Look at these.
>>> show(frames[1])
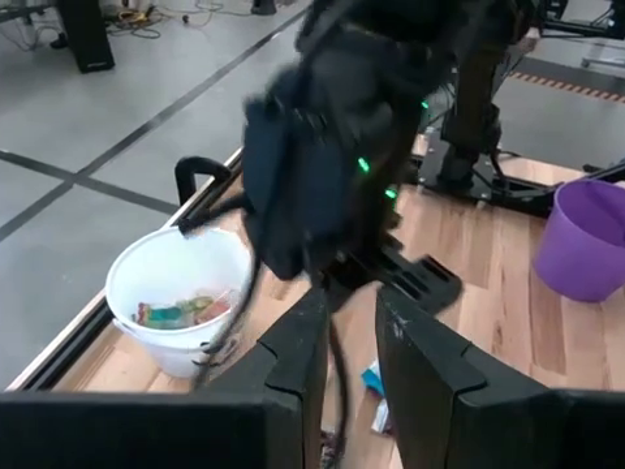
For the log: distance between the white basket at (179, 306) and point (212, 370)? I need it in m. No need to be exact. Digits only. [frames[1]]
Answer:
0.08
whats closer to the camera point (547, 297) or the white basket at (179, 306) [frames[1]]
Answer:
white basket at (179, 306)
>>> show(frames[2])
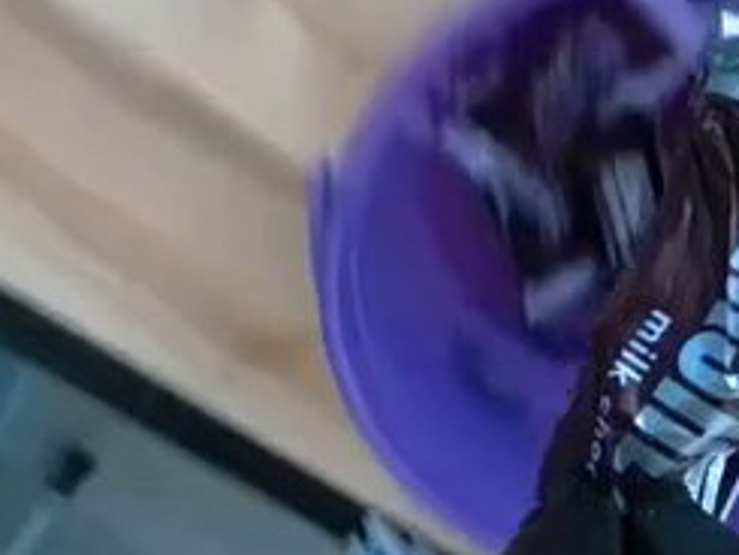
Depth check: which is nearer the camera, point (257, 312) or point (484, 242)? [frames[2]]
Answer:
point (484, 242)
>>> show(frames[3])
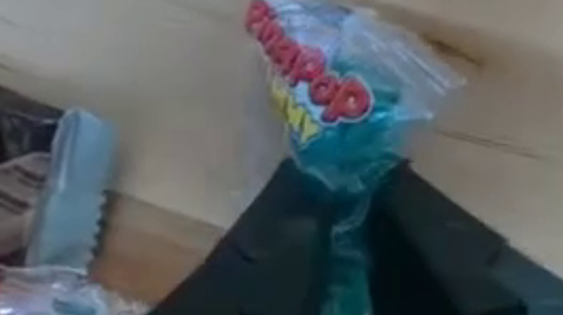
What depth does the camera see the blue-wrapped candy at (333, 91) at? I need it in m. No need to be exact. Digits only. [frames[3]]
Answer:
0.09
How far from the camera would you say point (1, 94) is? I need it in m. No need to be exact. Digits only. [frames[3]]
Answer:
0.11
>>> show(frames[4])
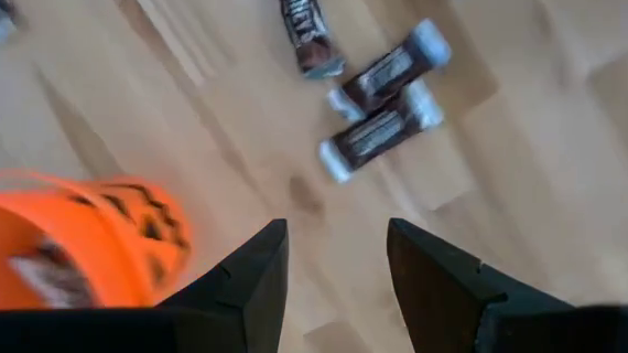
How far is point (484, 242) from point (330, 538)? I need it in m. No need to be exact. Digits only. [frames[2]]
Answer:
0.15
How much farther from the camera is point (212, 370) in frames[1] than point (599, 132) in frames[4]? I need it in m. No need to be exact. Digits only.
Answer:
0.24
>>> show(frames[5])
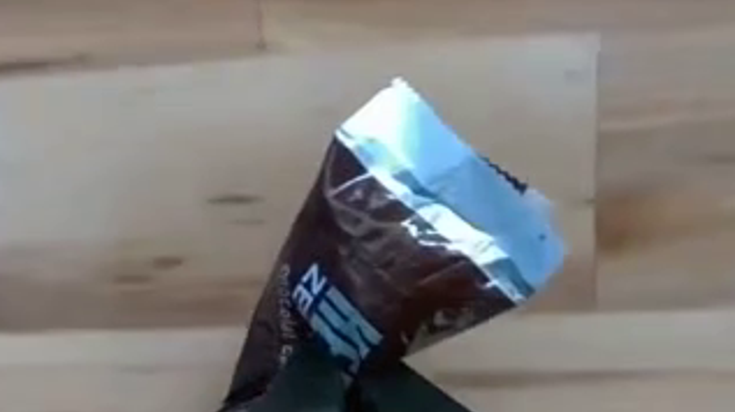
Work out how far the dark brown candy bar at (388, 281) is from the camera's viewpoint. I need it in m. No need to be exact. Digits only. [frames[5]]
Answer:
0.09
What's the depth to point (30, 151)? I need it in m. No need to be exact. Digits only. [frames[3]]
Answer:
0.11
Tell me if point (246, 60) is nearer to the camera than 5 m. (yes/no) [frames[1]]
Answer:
yes
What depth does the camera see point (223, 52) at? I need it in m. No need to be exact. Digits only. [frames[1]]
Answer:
3.49
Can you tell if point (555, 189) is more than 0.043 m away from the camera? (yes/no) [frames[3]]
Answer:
yes
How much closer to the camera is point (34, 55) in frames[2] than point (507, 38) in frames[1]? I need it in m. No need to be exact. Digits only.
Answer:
0.10
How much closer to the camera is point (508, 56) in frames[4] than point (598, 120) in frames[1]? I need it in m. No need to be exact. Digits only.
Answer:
2.67
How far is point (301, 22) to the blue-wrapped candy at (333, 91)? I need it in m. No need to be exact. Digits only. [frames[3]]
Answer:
0.01
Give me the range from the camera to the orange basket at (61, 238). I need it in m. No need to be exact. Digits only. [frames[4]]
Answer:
0.17
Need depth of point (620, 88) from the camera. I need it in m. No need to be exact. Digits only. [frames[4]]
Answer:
0.22
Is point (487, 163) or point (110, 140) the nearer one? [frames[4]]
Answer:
point (487, 163)
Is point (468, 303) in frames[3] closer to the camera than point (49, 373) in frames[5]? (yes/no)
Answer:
yes
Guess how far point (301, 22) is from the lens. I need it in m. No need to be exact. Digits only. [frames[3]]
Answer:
0.09
